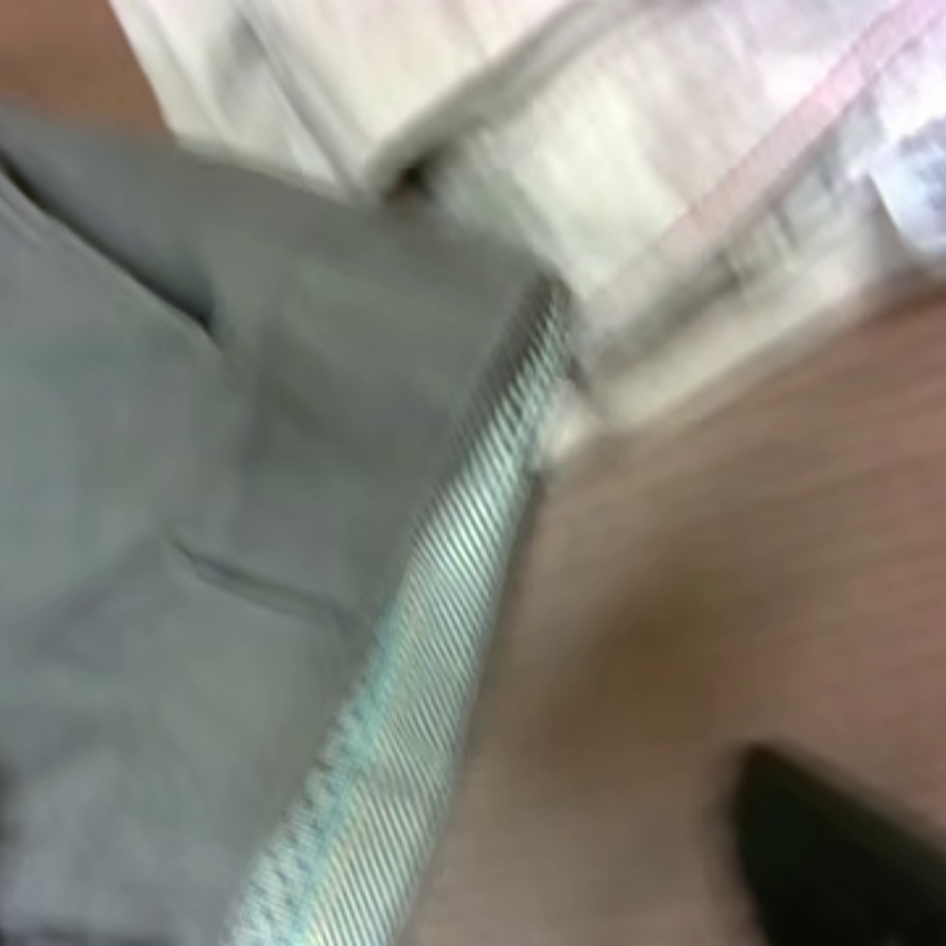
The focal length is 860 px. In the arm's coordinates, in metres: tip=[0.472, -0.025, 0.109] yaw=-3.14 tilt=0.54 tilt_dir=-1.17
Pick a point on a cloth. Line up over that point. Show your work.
Cloth: at (11, 398)
Where the gripper would land: (465, 646)
Gap right in the image ~ -0.128 m
Gap up in the image ~ 0.064 m
Image right, in the arm's axes = (cos(yaw), sin(yaw)) = (cos(-3.14), sin(-3.14)) = (-1.000, -0.002)
Image up, in the arm's axes = (-sin(yaw), cos(yaw)) = (0.002, -1.000)
Move = gap right * image right + gap up * image up = -0.128 * (-1.000, -0.002) + 0.064 * (0.002, -1.000) = (0.128, -0.064) m
New position = tip + move = (0.472, -0.025) + (0.128, -0.064) = (0.600, -0.089) m
Distance to move = sqrt(0.128**2 + (-0.064)**2) = 0.143 m
Lined up before the move (within 0.02 m)? 0.143 >= 0.02, so no
